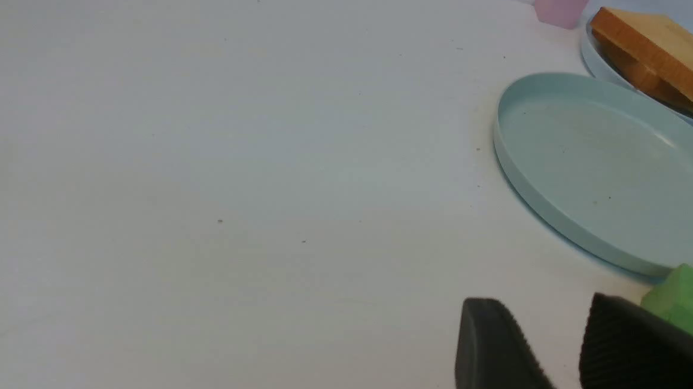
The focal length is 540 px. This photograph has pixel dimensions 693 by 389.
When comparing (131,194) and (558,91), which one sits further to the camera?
(558,91)

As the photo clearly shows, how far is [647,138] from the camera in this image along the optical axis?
1.356 feet

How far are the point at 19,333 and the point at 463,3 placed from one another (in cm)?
45.2

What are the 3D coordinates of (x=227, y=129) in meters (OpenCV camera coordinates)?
(-0.069, -0.038, 0.313)

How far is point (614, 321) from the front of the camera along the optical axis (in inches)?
4.12

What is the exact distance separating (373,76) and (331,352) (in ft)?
0.73

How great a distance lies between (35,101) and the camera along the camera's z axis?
0.29 meters

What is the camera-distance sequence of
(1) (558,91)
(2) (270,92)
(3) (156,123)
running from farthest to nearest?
1. (1) (558,91)
2. (2) (270,92)
3. (3) (156,123)

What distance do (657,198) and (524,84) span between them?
119 millimetres

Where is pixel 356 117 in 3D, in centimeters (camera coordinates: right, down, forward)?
(0.7, -5.0, 35.2)

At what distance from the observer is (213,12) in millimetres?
398

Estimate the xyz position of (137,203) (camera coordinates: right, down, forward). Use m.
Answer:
(-0.101, 0.004, 0.261)

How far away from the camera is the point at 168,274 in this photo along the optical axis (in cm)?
23.8

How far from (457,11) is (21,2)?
348 mm

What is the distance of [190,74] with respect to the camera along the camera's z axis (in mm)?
340

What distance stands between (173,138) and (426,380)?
0.599 ft

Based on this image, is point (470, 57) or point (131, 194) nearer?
point (131, 194)

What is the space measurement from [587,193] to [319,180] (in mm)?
176

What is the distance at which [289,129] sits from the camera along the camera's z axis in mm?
327

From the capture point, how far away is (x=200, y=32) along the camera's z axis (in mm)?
375

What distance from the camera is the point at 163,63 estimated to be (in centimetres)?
34.1

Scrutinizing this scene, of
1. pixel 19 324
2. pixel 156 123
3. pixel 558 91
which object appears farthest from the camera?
pixel 558 91

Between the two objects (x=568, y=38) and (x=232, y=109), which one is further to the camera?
(x=568, y=38)
